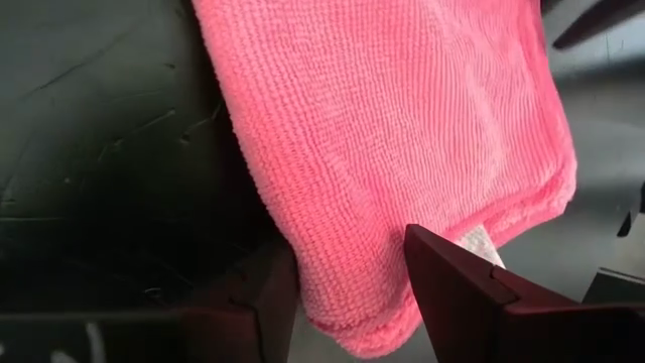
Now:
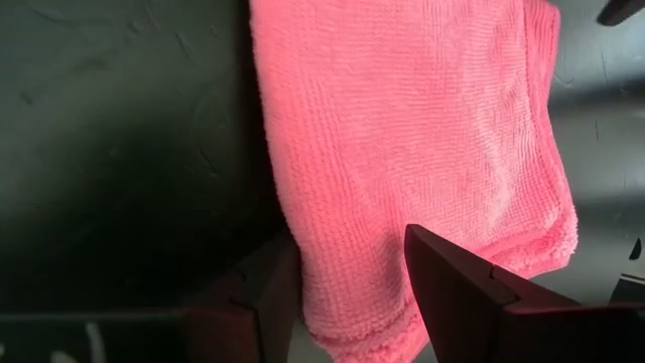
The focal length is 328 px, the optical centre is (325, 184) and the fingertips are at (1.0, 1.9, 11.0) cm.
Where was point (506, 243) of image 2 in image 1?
[502, 204]
